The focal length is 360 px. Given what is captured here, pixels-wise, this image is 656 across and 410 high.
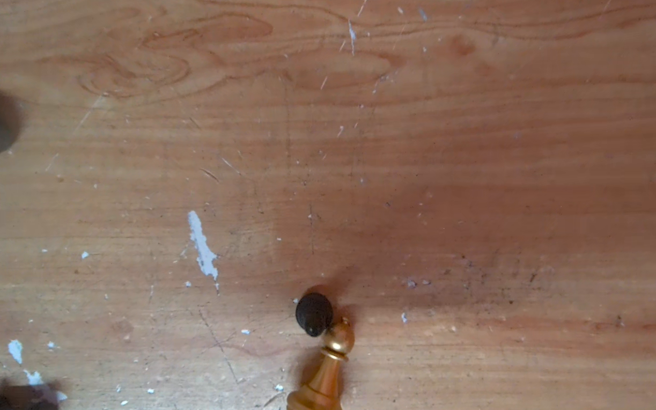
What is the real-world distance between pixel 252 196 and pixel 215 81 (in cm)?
4.8

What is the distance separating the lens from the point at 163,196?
0.508ft

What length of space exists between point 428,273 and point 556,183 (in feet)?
0.220

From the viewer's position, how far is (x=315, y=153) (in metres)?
0.158

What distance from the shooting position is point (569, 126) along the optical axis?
0.163 m

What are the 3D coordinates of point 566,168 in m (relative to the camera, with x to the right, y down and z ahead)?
(0.104, -0.014, 0.163)

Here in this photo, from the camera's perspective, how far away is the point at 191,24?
6.23 inches

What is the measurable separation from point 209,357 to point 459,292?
11.4cm

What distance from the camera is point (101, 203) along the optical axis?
15.4 centimetres

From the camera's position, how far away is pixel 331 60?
160 mm

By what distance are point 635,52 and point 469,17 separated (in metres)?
0.074

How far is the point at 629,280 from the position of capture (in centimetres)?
16.2

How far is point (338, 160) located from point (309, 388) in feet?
0.293

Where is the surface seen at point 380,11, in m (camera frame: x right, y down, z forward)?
(0.022, -0.076, 0.162)

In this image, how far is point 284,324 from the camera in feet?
0.508

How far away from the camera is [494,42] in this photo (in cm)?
16.3

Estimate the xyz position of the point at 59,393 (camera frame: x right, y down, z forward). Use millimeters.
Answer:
(-118, 78, 150)

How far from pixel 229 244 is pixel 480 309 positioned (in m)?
0.114
